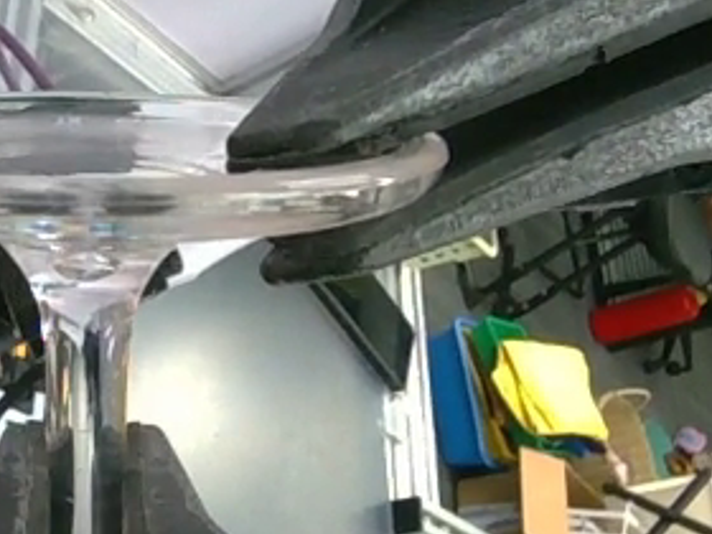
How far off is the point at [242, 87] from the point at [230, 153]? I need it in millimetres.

764 mm

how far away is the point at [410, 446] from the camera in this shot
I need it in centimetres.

95.7 cm

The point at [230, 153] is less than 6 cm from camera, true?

no

